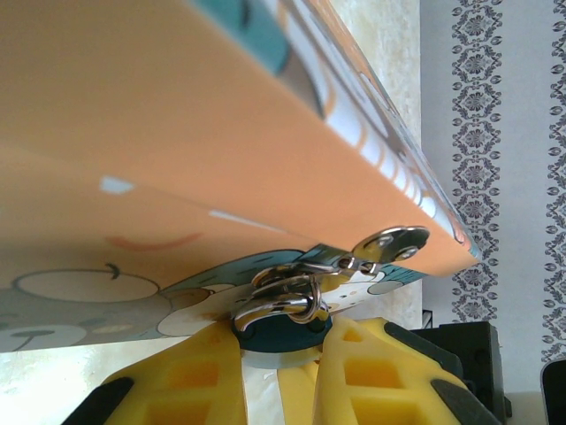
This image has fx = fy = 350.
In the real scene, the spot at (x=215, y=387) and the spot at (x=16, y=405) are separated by 0.101 meters, point to point.
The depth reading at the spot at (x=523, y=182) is 0.545 meters.
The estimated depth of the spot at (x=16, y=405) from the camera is 0.117 meters.
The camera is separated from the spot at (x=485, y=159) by 0.570 meters.
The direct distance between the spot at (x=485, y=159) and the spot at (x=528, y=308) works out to 0.253 meters.
